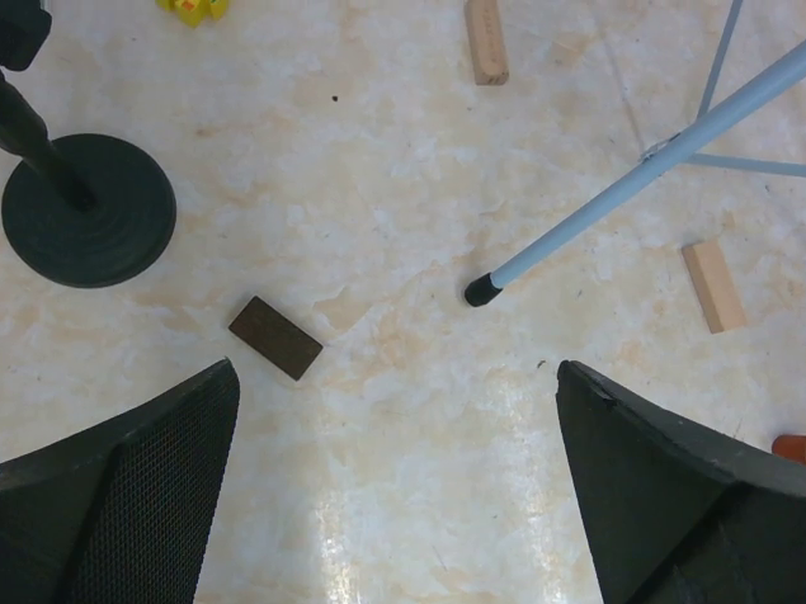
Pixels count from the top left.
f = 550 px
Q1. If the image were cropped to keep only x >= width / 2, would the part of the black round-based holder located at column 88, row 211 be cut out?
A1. yes

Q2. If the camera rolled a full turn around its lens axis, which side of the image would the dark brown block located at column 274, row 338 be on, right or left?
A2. left

